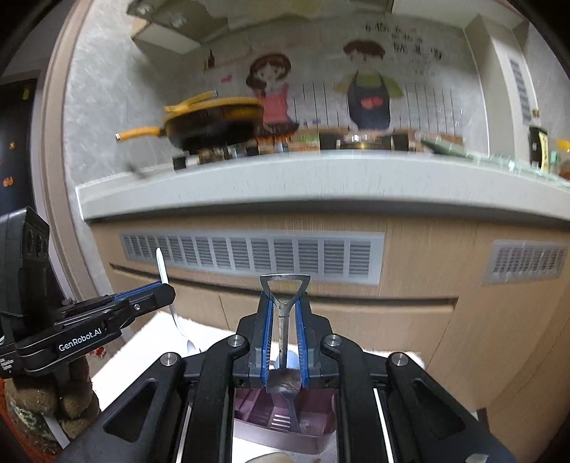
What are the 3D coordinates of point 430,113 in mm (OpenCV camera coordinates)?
(564, -490, 587)

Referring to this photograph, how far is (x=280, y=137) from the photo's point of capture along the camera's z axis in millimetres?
807

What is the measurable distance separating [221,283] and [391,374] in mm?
373

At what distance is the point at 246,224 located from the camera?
33.5cm

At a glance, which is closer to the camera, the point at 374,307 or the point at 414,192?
the point at 414,192

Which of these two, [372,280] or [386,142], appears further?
[386,142]

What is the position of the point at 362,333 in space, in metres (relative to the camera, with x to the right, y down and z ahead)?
(0.141, 0.164, 0.349)

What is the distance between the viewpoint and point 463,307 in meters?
0.27

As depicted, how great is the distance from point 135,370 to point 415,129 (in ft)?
3.62

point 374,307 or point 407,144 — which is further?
point 407,144

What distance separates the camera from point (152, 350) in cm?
37.1

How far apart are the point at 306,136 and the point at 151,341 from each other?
0.84 meters

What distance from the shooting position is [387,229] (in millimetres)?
276

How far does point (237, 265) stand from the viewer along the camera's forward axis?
369 mm

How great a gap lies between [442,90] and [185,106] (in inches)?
36.67

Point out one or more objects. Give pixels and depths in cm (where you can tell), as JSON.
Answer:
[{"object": "triangular loop handle", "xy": [284, 285]}, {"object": "pale countertop", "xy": [321, 175], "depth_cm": 25.2}, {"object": "grey vent grille", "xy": [249, 255], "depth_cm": 35.4}, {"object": "yellow-handled pan", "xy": [210, 125], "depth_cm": 47.4}]

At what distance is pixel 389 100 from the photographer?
62.6 cm

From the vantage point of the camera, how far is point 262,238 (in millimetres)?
336
